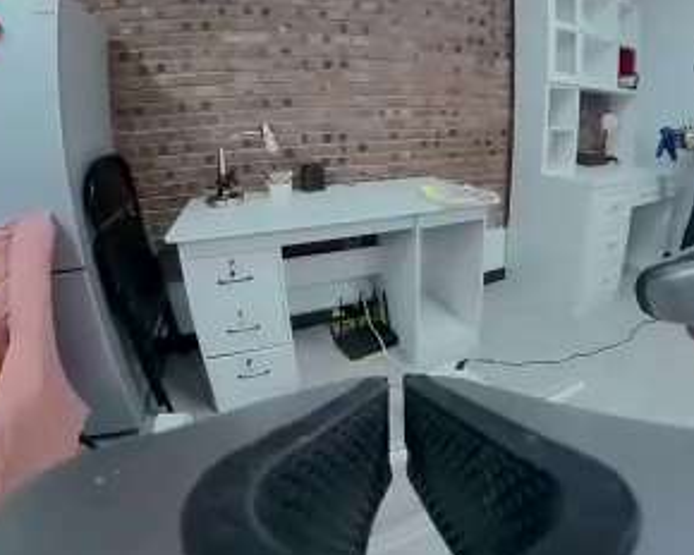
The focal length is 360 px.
Operator: Check if the desk @ (331, 218) is closer to camera than point (573, 312). (yes/no)
Robot: Yes.
Operator: Is point (132, 204) further back in the scene than point (460, 343)? (yes/no)
Robot: No.
Operator: the depth at point (391, 32) (m)? Just the number.
Robot: 1.48
